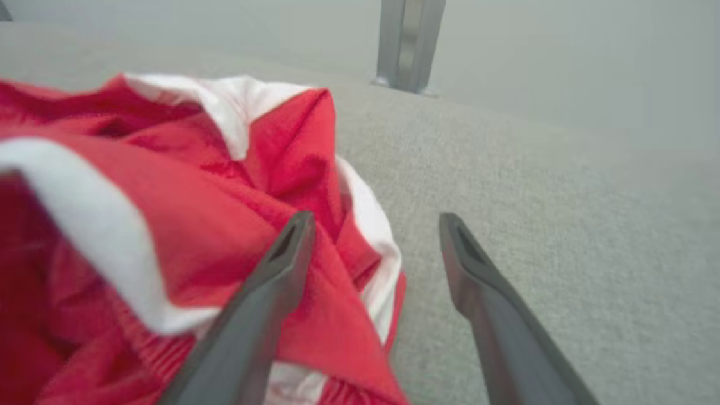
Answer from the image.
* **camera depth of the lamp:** Not in view
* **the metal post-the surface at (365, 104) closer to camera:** The surface at (365, 104)
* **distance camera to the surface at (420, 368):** 111 mm
